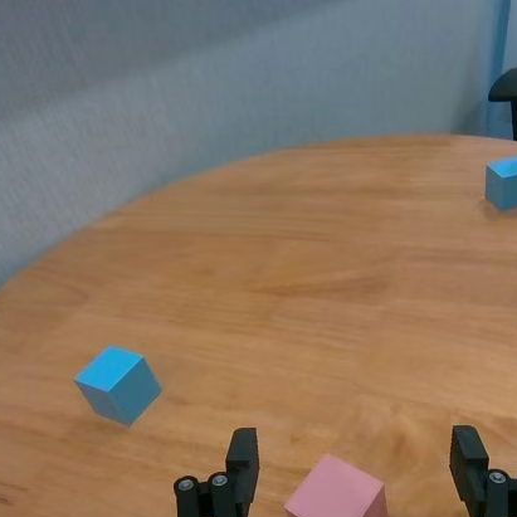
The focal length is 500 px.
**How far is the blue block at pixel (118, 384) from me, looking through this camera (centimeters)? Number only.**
27.8

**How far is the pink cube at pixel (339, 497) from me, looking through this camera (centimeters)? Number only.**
19.8

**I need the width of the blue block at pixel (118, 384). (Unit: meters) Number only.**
0.042

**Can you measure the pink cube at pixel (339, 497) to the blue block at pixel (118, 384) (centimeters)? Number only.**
14.9

